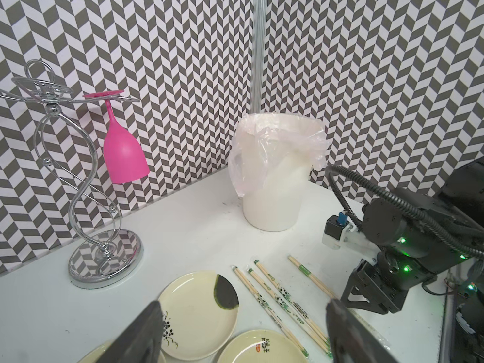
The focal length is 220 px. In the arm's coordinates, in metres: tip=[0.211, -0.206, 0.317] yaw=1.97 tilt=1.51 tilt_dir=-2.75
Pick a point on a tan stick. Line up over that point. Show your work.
Tan stick: at (277, 284)
Going straight down, the gripper lands: below the image
Gap right in the image: about 0.089 m
Gap up in the image: about 0.229 m
Image right, in the arm's axes = (cos(yaw), sin(yaw)) = (cos(1.97), sin(1.97)) = (-0.389, 0.921)
Image up, in the arm's axes = (-sin(yaw), cos(yaw)) = (-0.921, -0.389)
Move = gap right * image right + gap up * image up = 0.089 * (-0.389, 0.921) + 0.229 * (-0.921, -0.389) = (-0.246, -0.007) m
New position = tip + move = (0.211, -0.206) + (-0.246, -0.007) = (-0.035, -0.213) m
Length of the move = sqrt((-0.246)^2 + (-0.007)^2) = 0.246 m
Already lined up (within 0.02 m)? 0.246 >= 0.02, so no
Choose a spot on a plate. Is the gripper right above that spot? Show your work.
Plate: at (199, 301)
Going straight down, the gripper lands: below the image
Gap right in the image: about -0.065 m
Gap up in the image: about 0.193 m
Image right, in the arm's axes = (cos(yaw), sin(yaw)) = (cos(1.97), sin(1.97)) = (-0.389, 0.921)
Image up, in the arm's axes = (-sin(yaw), cos(yaw)) = (-0.921, -0.389)
Move = gap right * image right + gap up * image up = -0.065 * (-0.389, 0.921) + 0.193 * (-0.921, -0.389) = (-0.152, -0.135) m
New position = tip + move = (0.211, -0.206) + (-0.152, -0.135) = (0.059, -0.341) m
Length of the move = sqrt((-0.152)^2 + (-0.135)^2) = 0.203 m
Lined up (within 0.02 m)? 0.203 >= 0.02, so no
